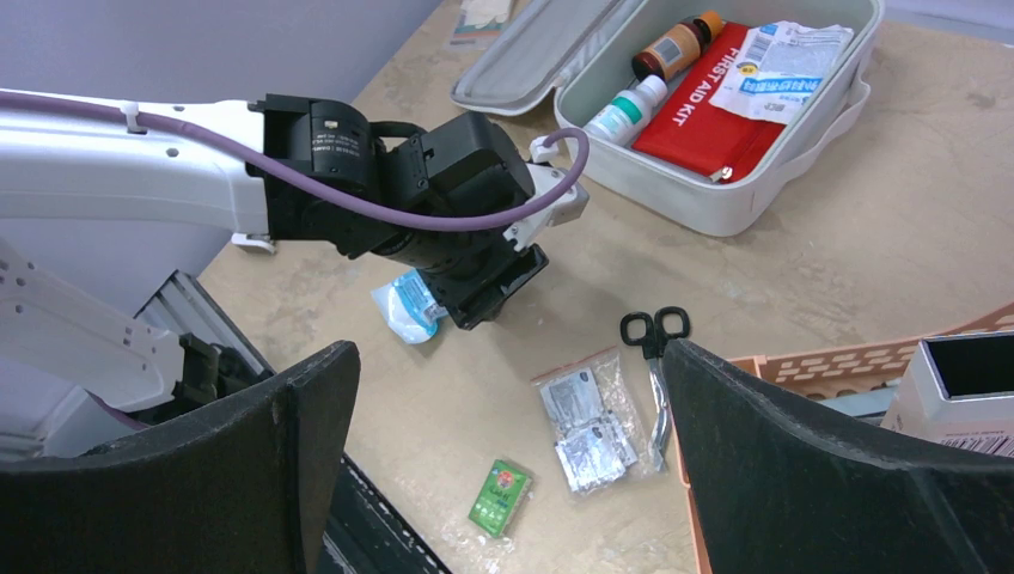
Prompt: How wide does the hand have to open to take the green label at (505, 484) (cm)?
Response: 3.4 cm.

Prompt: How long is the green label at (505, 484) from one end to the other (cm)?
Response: 5.7 cm.

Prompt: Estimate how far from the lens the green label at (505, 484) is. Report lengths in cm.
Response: 45.9 cm.

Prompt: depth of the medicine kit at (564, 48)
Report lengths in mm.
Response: 547 mm.

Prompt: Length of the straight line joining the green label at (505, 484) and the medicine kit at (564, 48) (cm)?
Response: 44.2 cm.

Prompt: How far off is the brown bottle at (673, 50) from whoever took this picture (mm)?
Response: 553 mm.

